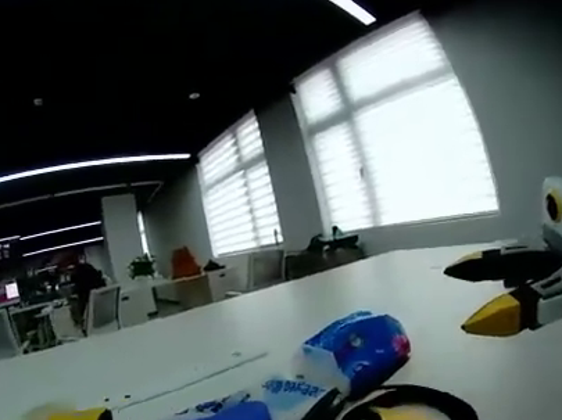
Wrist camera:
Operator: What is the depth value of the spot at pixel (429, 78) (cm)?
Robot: About 206.3 centimeters
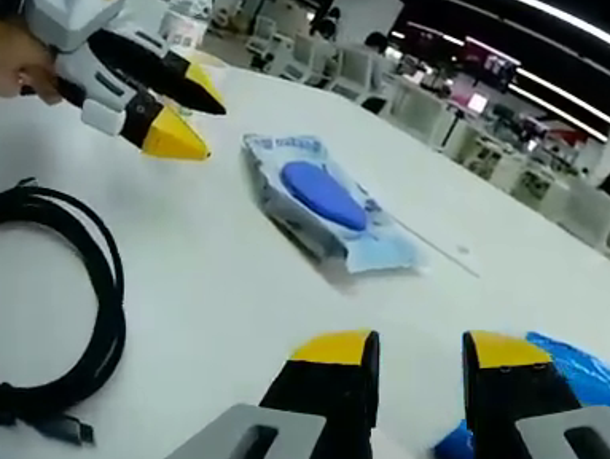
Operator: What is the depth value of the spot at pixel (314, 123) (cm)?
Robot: About 65.7 centimeters
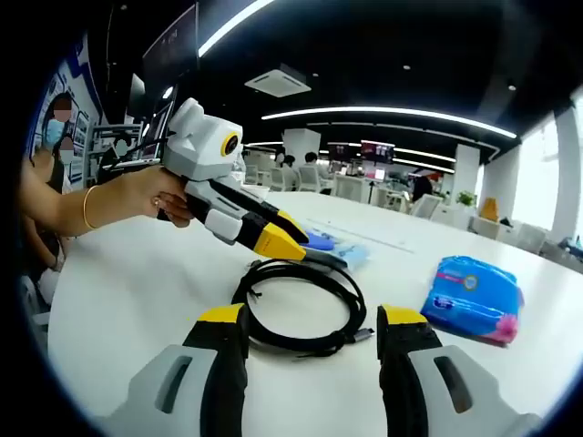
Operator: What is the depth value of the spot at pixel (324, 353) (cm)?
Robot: About 12.6 centimeters
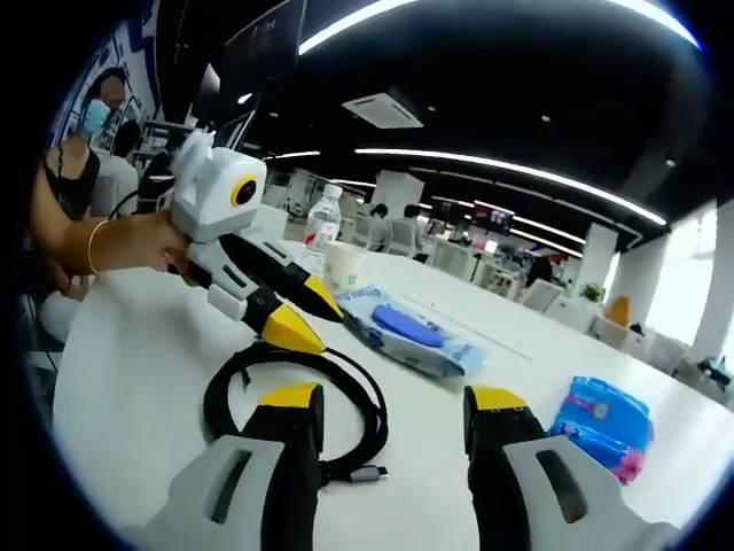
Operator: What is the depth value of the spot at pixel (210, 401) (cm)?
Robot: About 11.3 centimeters
